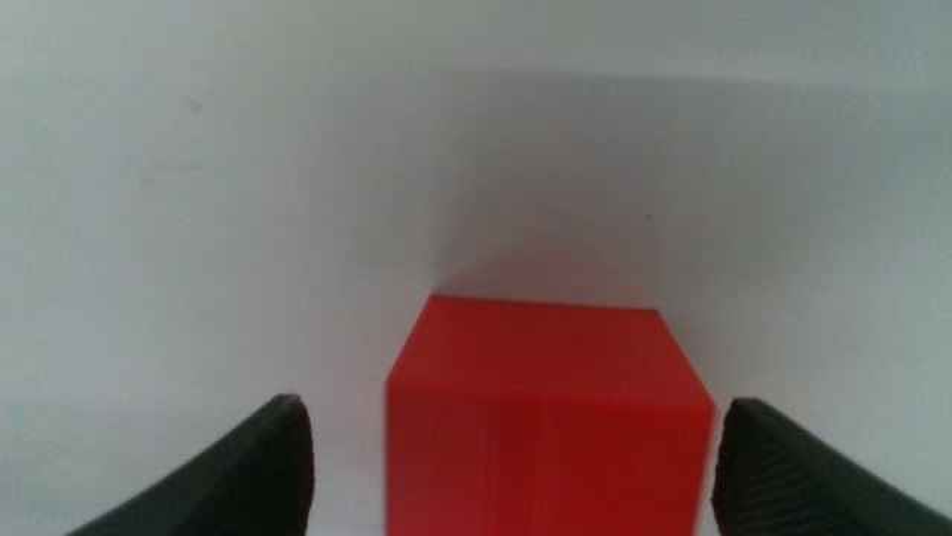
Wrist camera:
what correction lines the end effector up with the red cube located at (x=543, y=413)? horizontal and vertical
Right: 0.005m; up: 0.008m
